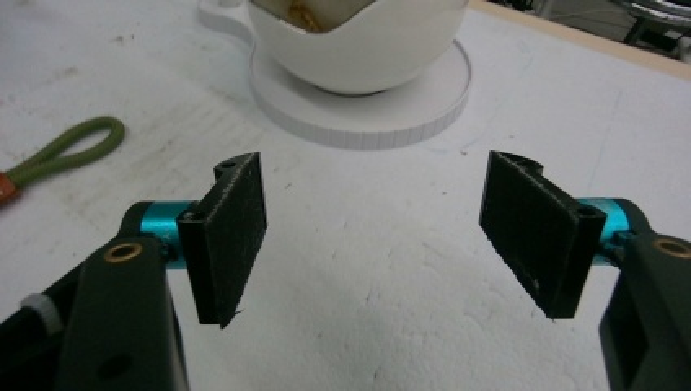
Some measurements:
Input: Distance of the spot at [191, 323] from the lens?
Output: It's 6.2 in away.
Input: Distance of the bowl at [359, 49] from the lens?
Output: It's 7.3 in away.
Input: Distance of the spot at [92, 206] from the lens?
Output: It's 7.7 in away.
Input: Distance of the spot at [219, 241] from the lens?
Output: It's 3.0 in away.
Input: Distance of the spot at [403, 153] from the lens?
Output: It's 8.9 in away.
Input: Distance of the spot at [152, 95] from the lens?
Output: It's 10.0 in away.
